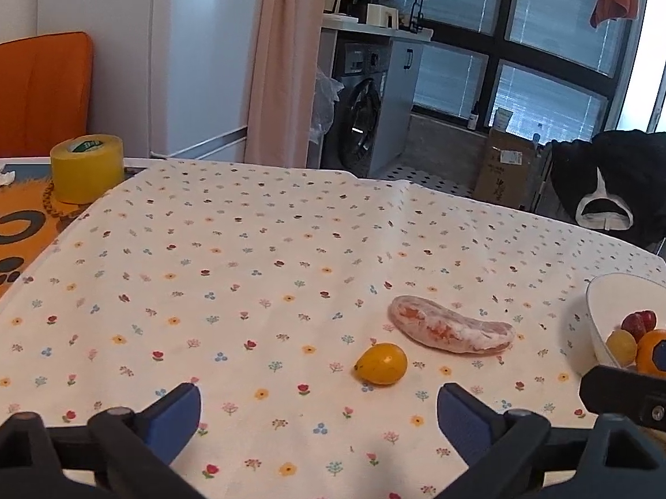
If this photo were rotated 90 degrees counterclockwise, would the yellow tape roll be below or above the peeled pink pomelo segment?
=> below
If the image were flipped so that left becomes right, which side of the small yellow fruit at (381,363) would the yellow tape roll be on, left or right?
=> right
If a crop mistakenly cut the peeled pink pomelo segment out of the photo, which half was removed, left or right?
=> right
